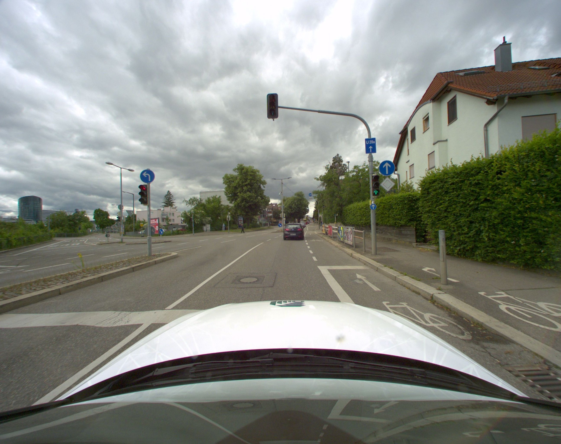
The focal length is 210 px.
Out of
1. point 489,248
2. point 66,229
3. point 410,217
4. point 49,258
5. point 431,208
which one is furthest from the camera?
point 66,229

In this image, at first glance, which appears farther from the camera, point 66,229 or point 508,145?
point 66,229

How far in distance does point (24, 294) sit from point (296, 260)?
699 centimetres

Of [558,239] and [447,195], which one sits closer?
[558,239]

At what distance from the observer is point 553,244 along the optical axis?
14.3 feet

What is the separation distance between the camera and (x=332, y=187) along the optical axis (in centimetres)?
2261

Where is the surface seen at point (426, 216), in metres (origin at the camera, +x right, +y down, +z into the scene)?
(5.59, -0.17, 8.29)

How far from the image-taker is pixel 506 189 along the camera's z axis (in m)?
5.20

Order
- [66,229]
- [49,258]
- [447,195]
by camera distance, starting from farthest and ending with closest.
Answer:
[66,229]
[49,258]
[447,195]

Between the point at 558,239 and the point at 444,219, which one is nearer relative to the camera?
the point at 558,239

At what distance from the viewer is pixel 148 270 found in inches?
280

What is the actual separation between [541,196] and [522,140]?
141 cm

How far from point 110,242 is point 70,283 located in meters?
23.3

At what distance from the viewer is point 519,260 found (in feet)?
16.8

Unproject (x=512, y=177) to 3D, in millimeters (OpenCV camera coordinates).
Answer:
(5353, -1013, 4934)

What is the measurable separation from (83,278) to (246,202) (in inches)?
1570

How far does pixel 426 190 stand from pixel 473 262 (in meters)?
2.86

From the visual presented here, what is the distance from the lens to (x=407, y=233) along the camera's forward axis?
1066cm

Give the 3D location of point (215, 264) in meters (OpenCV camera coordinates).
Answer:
(-2.56, 1.61, 7.84)

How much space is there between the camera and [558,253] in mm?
4247

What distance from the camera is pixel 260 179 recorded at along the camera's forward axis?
48716mm

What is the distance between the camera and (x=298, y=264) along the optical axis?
296 inches

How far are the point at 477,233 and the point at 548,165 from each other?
7.40 feet
